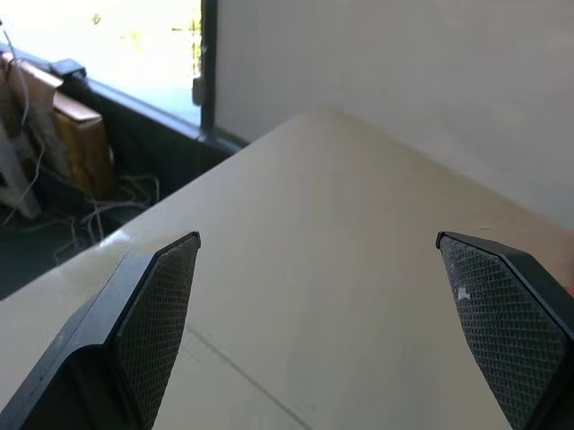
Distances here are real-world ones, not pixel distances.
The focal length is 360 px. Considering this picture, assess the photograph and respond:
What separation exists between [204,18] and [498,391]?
2.990ft

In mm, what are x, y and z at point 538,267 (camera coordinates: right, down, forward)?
(52, 11, 72)

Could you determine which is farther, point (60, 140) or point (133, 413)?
point (60, 140)

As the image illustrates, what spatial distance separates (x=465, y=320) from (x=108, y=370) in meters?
0.080

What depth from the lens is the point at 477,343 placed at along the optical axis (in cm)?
8.2

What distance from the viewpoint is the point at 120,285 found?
0.068 metres

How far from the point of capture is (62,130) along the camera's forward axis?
104.6 centimetres

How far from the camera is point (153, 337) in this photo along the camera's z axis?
7.2cm

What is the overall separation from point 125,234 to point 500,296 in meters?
0.331

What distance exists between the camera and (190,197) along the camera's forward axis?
388 millimetres

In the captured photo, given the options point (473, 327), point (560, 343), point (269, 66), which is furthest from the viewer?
point (269, 66)

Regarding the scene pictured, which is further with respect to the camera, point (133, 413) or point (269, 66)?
point (269, 66)

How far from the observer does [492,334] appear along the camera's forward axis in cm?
7.6

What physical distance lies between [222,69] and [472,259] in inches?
36.10

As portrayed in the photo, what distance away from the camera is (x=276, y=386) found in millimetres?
264

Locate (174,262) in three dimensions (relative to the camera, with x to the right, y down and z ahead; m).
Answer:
(-0.027, 0.011, 0.084)

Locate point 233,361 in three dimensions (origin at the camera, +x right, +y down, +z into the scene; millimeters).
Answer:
(-41, 112, 270)

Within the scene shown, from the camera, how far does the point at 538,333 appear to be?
0.208ft

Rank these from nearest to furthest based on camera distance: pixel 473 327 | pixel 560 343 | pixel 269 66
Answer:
pixel 560 343, pixel 473 327, pixel 269 66

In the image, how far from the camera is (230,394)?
0.254 meters

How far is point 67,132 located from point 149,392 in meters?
1.185

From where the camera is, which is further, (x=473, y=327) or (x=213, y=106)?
(x=213, y=106)
